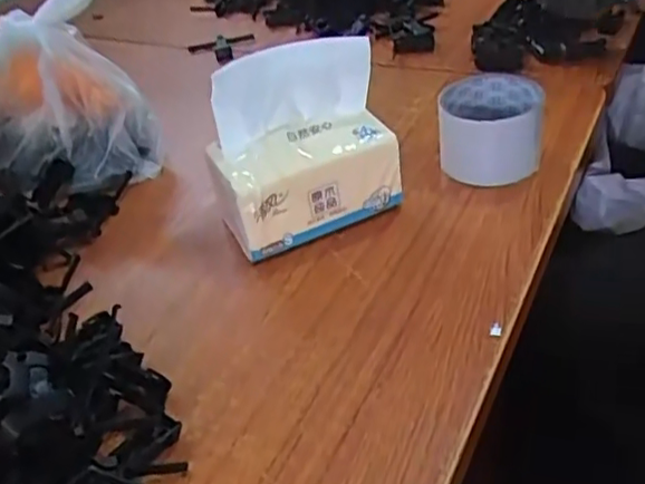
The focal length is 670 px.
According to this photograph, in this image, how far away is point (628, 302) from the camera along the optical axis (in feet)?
2.272

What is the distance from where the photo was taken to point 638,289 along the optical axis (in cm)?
68.4

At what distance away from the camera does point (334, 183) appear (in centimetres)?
50.4

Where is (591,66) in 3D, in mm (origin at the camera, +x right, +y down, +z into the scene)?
(273, -178, 683)

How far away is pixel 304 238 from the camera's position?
51.9cm

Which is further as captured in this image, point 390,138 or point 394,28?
point 394,28

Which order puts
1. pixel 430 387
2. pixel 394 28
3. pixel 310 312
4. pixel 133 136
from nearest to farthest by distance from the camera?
pixel 430 387 < pixel 310 312 < pixel 133 136 < pixel 394 28

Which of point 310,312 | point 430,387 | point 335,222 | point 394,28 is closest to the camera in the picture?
point 430,387

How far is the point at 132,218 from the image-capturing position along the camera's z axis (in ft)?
1.932

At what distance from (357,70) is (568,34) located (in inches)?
13.82

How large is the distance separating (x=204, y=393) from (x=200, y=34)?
64.5 cm

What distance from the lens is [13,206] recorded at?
1.750ft

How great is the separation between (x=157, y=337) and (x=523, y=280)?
25.6 cm

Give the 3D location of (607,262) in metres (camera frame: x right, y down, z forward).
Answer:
(0.291, 0.021, 0.689)

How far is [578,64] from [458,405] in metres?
0.441

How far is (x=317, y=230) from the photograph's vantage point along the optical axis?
52.2 cm

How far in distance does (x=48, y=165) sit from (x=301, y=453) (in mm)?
389

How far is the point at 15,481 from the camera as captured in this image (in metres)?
0.356

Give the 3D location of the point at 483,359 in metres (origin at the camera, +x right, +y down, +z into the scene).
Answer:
(0.100, 0.073, 0.419)

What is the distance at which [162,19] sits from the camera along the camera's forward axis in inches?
38.42

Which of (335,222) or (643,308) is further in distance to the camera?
(643,308)

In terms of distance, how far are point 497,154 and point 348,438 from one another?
0.277m
